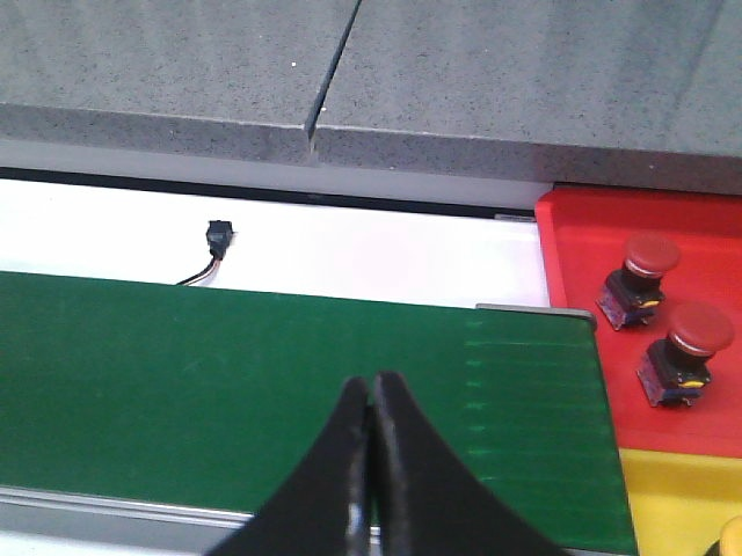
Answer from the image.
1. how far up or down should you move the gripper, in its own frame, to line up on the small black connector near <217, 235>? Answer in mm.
85 millimetres down.
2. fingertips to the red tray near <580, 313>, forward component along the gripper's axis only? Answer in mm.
247 millimetres.
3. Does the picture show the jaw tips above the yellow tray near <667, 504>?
Yes.
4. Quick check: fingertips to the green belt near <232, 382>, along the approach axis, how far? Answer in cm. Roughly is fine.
20 centimetres.
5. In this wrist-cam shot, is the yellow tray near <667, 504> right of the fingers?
Yes.
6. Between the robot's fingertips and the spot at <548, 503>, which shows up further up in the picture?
The robot's fingertips.
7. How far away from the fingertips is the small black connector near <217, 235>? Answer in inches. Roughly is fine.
17 inches.
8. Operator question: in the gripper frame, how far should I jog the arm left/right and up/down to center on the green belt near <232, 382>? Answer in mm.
86 millimetres left, then 117 millimetres down.
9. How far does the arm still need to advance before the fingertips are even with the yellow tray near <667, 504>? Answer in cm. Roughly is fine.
19 centimetres.
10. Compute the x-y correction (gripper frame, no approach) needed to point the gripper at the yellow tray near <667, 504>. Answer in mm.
183 millimetres right, then 196 millimetres down.
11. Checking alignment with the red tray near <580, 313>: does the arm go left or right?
Right.
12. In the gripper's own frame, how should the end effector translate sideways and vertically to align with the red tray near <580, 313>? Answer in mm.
136 millimetres right, then 92 millimetres down.
